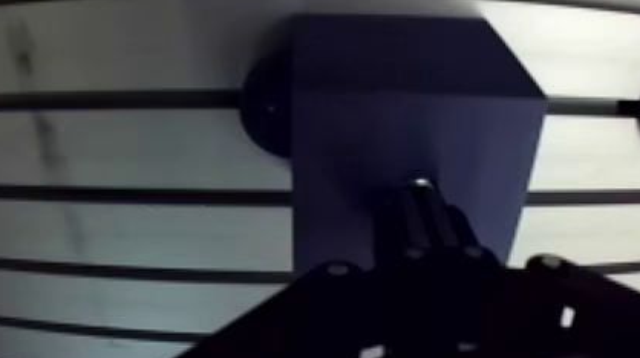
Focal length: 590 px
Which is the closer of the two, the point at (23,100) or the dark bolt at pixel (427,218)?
The dark bolt at pixel (427,218).
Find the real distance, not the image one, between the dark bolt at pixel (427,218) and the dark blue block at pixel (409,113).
0.030 metres.
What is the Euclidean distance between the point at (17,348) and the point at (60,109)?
0.189 metres.
